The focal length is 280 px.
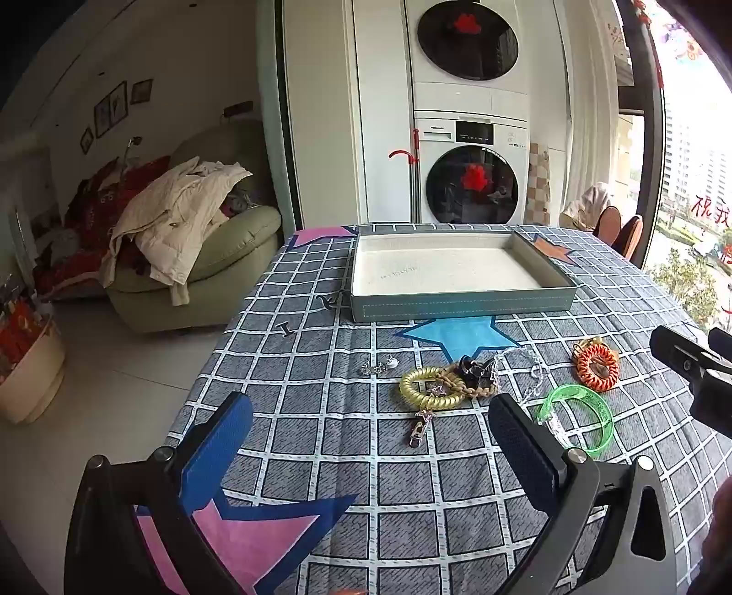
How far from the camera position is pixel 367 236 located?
0.475 meters

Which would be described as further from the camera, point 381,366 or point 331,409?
point 381,366

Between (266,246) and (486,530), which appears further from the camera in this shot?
(266,246)

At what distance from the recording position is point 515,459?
0.078 m

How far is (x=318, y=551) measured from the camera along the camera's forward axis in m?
0.128

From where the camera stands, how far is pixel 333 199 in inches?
44.56

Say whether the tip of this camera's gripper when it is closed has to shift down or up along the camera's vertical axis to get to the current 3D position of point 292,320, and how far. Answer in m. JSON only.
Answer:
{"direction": "up", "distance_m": 0.025}

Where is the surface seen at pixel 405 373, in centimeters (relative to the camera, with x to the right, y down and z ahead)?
(3.3, 5.6, 25.5)

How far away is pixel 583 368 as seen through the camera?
21.5cm

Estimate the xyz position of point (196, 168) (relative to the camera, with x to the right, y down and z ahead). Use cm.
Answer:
(-82.5, -68.8, 103.2)

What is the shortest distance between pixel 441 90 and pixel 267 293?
1.296 m

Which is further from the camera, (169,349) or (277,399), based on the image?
(169,349)

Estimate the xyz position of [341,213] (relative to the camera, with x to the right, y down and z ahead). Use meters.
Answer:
(-0.122, -0.431, 1.168)

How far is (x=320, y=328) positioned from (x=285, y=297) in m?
0.100

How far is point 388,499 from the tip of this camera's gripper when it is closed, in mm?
94

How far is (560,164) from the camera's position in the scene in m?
1.223

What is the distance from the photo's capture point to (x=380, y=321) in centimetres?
32.2

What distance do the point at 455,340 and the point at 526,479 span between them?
0.730ft

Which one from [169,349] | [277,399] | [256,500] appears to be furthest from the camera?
[169,349]

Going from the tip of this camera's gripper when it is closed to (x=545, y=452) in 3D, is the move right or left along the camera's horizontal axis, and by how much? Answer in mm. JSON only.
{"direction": "right", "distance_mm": 52}

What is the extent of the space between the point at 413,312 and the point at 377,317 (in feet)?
0.134

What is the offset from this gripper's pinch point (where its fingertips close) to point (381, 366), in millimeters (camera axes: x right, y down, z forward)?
(12, 16, 133)

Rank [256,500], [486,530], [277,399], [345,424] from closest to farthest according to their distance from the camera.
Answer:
[486,530] < [256,500] < [345,424] < [277,399]

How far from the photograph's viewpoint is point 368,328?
1.026ft

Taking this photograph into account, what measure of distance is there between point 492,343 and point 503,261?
215mm

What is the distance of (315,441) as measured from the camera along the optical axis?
7.94 inches

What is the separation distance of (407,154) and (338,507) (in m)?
1.227
